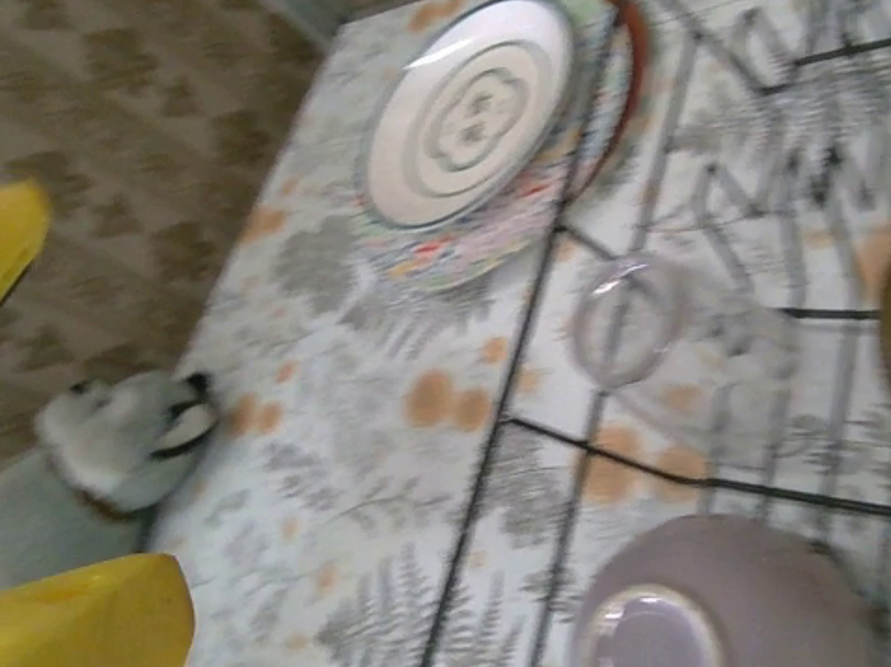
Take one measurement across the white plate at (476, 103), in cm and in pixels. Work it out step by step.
Real span ≈ 19.6 cm
Edge pixels: (373, 209), (567, 15)
Span in the image = √((567 − 373)² + (209 − 15)²) = 274 px
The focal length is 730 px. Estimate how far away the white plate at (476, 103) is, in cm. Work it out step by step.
Depth = focal length × real span ÷ span in the image = 730 × 19.6 ÷ 274 = 52.2 cm
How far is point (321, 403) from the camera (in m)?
0.543
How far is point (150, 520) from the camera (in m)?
0.612
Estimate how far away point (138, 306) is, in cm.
74.3
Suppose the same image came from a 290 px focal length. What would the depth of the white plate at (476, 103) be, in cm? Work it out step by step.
Depth = focal length × real span ÷ span in the image = 290 × 19.6 ÷ 274 = 20.7 cm
